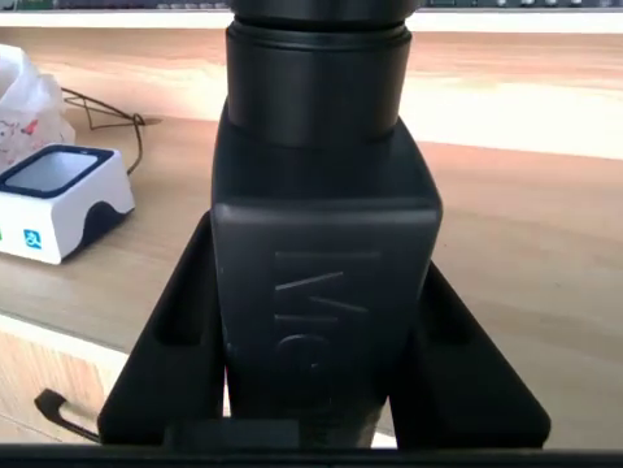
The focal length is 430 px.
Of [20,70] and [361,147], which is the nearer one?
[361,147]

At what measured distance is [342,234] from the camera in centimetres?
6.5

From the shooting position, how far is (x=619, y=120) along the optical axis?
20.51 inches

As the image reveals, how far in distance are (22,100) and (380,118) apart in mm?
580

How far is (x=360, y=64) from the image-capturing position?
0.07 m

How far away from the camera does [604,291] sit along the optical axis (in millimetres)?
339

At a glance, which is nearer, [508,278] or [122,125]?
[508,278]

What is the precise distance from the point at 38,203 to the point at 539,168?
0.53 meters

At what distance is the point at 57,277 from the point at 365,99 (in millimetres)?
352

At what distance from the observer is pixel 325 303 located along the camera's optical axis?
0.07 meters

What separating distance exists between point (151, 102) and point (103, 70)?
11.6 centimetres

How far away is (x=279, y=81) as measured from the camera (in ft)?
0.22

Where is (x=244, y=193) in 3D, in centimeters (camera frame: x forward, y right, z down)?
(6.3, -1.0, -0.6)

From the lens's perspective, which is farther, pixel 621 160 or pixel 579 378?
pixel 621 160

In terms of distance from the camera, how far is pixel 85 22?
626 mm

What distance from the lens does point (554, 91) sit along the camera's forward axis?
52.6 cm

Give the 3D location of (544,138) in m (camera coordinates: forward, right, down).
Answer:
(0.555, 0.287, -0.118)
